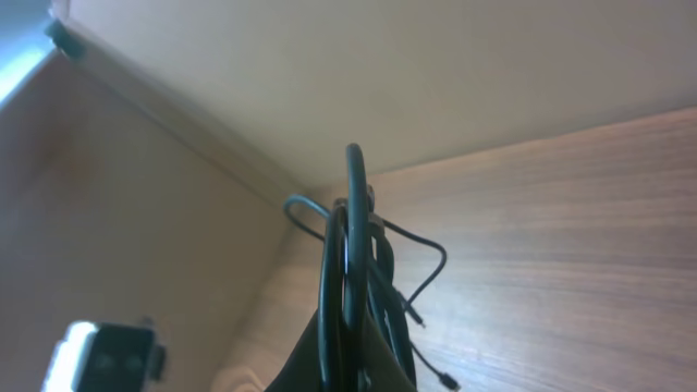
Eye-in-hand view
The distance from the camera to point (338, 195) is 101.0 cm.
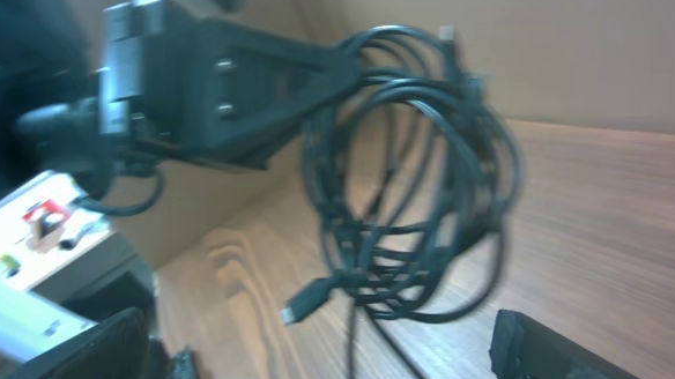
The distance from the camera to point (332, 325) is 53.3 cm.
